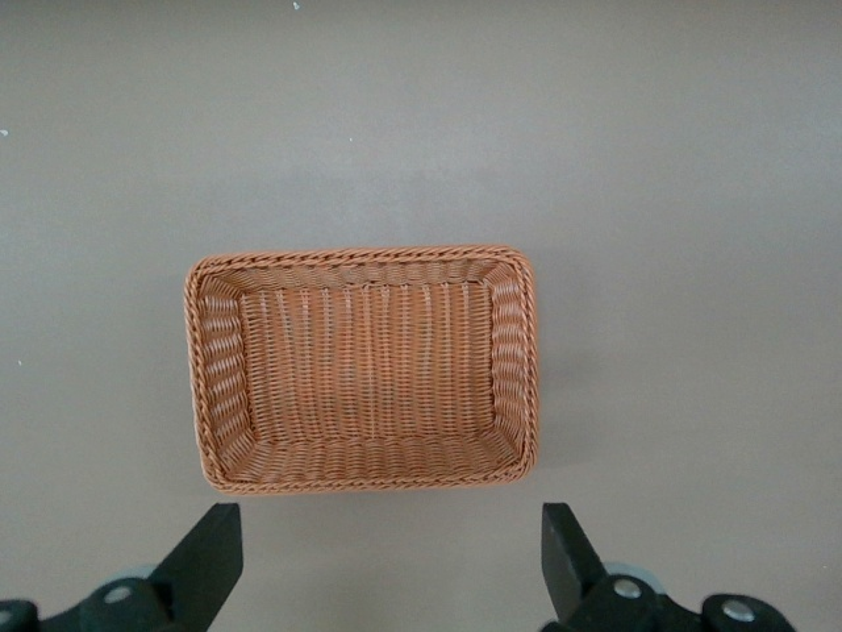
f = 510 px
camera depth of the brown basket - 56.5 cm
object width the brown basket - 24.1 cm
the brown basket long side - 33.8 cm
